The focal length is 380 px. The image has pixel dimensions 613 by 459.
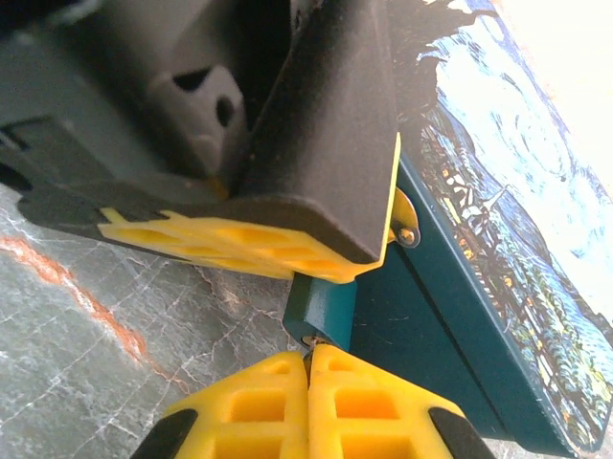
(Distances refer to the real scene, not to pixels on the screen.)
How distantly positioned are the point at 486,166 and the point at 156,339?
4.83 inches

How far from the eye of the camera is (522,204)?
0.425ft

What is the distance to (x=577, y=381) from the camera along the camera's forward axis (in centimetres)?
11.1

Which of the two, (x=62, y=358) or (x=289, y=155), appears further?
(x=62, y=358)

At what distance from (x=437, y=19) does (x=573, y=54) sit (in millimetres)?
400

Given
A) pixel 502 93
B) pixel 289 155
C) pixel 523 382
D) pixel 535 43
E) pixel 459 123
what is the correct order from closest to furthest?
pixel 289 155 → pixel 523 382 → pixel 459 123 → pixel 502 93 → pixel 535 43

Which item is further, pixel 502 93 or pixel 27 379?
pixel 502 93

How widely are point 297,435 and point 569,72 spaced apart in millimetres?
532

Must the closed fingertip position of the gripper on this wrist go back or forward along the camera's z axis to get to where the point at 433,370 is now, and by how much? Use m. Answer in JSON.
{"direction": "forward", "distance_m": 0.033}

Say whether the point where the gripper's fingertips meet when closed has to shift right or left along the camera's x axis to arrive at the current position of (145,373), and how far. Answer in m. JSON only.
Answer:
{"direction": "left", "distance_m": 0.052}

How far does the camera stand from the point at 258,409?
7.4 cm

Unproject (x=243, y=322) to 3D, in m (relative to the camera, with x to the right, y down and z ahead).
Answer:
(-0.025, 0.036, 0.139)

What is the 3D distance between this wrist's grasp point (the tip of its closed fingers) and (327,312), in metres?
0.015

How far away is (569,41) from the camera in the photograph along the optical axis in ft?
1.403

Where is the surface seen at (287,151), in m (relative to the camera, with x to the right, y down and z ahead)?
(-0.003, -0.009, 0.046)

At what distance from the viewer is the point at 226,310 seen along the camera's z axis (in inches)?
5.40

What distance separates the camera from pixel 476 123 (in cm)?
13.1

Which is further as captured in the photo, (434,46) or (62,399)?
(434,46)

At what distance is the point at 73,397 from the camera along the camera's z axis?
105 mm

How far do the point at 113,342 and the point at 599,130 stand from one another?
1.742 ft

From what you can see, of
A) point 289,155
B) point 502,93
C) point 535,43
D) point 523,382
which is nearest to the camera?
point 289,155

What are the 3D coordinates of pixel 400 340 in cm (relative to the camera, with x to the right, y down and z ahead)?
(3.2, 4.0, 13.1)

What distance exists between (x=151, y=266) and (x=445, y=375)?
0.106 m

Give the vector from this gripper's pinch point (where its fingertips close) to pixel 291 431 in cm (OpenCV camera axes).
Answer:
(-0.3, -0.3, -3.5)

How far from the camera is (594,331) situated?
0.126 metres

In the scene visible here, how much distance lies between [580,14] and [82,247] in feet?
1.757

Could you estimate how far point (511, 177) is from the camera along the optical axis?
0.132m
